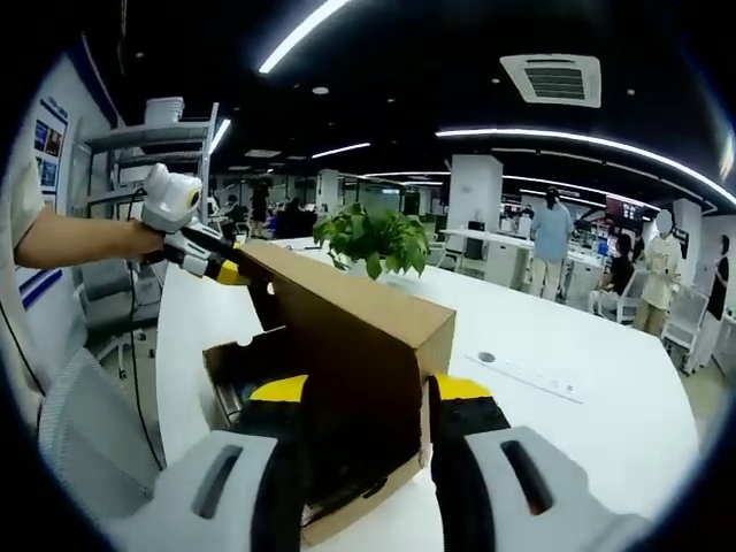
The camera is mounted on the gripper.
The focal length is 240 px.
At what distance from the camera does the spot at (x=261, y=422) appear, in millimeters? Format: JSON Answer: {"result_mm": 66}
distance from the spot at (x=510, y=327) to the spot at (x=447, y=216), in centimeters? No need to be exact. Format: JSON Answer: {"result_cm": 554}
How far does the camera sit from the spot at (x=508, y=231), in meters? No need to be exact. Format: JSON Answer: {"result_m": 4.79}
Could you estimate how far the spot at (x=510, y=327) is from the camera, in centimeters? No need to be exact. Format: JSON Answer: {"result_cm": 59}
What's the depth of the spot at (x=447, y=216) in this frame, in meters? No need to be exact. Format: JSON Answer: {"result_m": 5.69}
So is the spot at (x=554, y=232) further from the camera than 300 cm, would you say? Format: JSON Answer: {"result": false}
